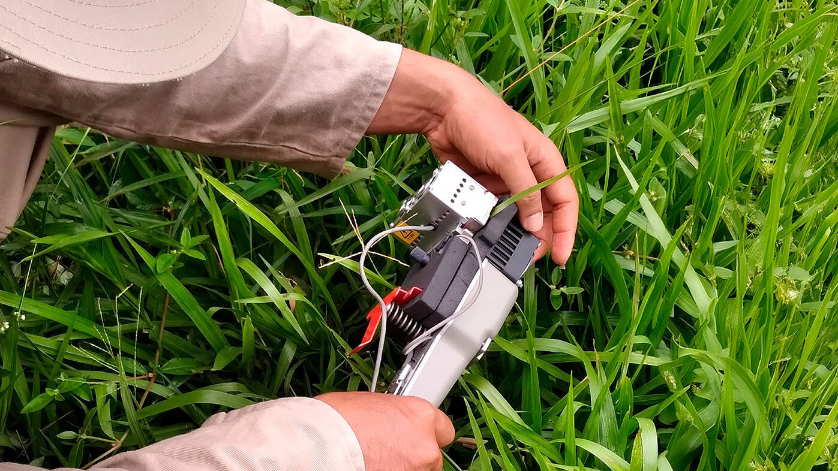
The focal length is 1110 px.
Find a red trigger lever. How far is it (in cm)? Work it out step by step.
Position in the image: (376, 313)
Opposite edges: (350, 354), (414, 286)
Size in the image = √((414 - 350)² + (354 - 286)²) = 93 px
Physical size ≈ 6.7 cm
Distance from the camera = focal length · physical size / size in the image = 1110 · 6.7 / 93 = 80.0 cm
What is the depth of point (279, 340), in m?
0.911
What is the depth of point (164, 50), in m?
0.683
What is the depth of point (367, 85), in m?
0.886
